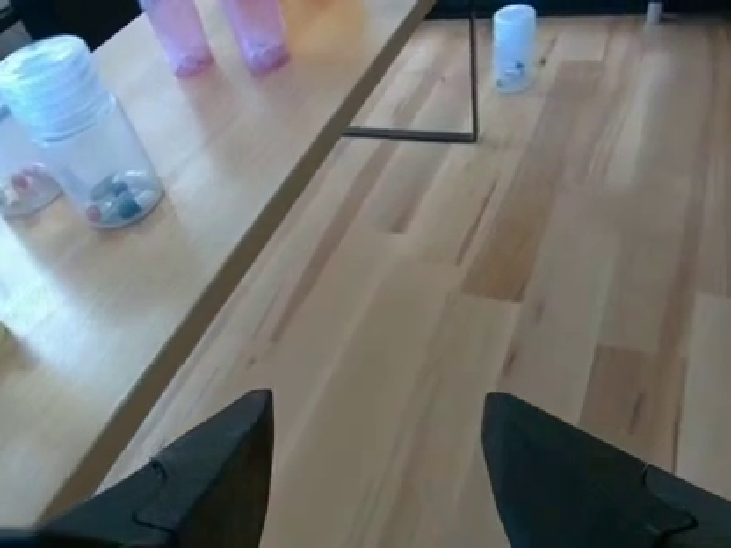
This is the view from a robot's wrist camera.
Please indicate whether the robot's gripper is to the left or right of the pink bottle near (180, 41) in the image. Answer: right
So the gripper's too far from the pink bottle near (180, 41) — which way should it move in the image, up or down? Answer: up
